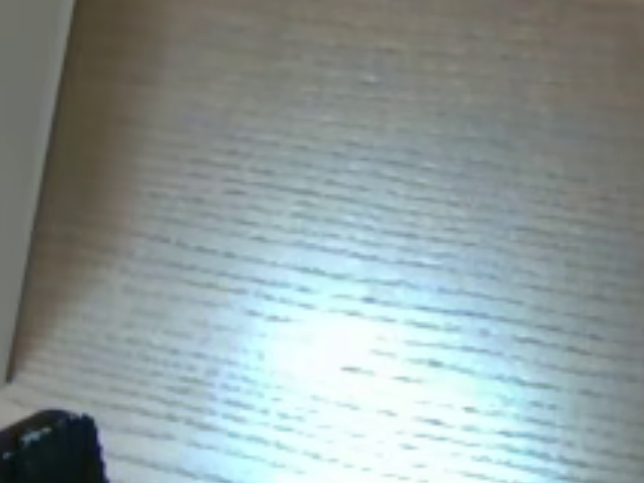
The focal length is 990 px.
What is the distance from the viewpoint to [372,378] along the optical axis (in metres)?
0.284

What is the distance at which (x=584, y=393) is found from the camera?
26.5cm

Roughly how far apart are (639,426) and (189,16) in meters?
0.164

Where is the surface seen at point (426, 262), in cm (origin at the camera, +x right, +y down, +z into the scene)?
(2.9, 0.6, 27.0)

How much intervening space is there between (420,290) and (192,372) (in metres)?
0.072

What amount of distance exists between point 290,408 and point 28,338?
0.080 metres

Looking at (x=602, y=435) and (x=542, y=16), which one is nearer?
(x=542, y=16)

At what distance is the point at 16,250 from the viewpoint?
0.300 meters

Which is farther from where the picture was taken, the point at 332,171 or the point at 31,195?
the point at 31,195

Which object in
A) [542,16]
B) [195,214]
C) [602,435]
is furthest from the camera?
[195,214]

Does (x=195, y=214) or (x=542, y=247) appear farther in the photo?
(x=195, y=214)

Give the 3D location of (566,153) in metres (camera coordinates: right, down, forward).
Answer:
(0.063, -0.022, 0.250)

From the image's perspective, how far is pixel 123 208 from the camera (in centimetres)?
29.6

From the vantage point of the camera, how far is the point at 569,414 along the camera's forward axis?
0.268 m

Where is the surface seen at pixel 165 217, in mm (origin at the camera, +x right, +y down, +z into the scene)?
(-41, -7, 292)

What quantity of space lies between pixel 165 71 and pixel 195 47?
11 mm

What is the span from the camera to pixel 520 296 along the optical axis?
0.264m

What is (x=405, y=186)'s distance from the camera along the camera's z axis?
0.875 feet

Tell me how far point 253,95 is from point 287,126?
1.2 cm

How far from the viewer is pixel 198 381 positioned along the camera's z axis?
0.302 m

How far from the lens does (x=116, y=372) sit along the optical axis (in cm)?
31.0

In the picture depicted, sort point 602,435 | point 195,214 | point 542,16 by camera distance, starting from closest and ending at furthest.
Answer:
point 542,16 < point 602,435 < point 195,214

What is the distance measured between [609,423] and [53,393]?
0.162m
